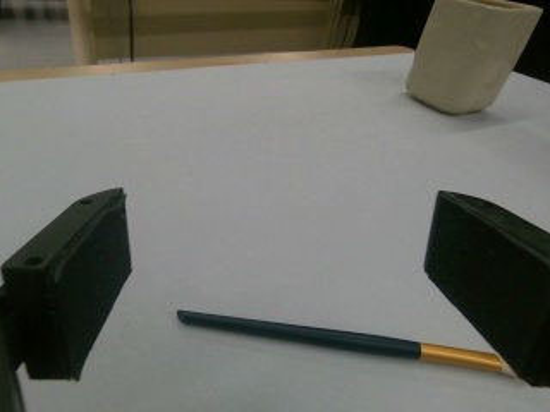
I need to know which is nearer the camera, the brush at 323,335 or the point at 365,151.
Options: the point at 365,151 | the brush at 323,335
the brush at 323,335
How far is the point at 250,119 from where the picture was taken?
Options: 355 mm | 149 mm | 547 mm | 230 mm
355 mm
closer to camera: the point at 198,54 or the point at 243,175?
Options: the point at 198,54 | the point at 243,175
the point at 243,175
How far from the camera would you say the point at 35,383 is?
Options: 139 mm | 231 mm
139 mm
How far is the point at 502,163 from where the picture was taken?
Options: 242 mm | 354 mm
354 mm
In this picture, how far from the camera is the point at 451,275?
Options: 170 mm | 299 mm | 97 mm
97 mm
